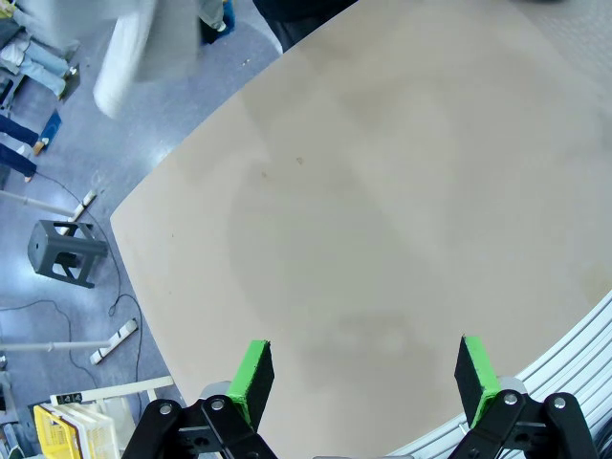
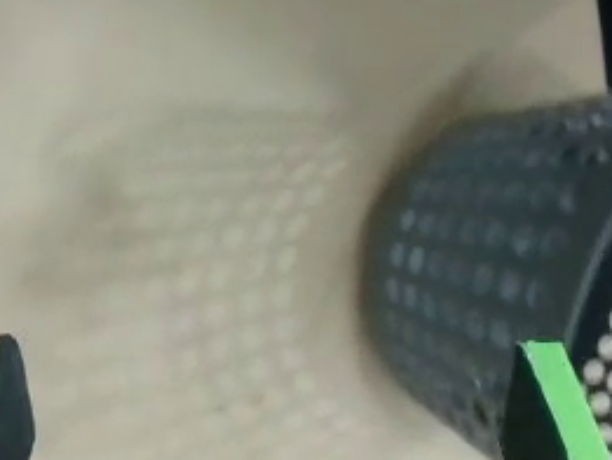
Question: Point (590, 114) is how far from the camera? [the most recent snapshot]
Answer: 15.6 inches

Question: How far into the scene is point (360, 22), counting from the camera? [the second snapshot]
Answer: 19.4 inches

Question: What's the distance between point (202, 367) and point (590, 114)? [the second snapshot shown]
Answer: 9.8 inches

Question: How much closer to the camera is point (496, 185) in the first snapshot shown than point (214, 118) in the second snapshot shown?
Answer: 2.8 inches

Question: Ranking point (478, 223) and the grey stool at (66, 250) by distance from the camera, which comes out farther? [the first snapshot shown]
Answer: the grey stool at (66, 250)

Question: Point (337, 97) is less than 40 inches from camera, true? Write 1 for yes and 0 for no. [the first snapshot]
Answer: 1

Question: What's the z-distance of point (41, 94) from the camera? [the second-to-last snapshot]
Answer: 106.6 inches

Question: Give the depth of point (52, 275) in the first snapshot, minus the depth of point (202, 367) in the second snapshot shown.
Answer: 44.1 inches

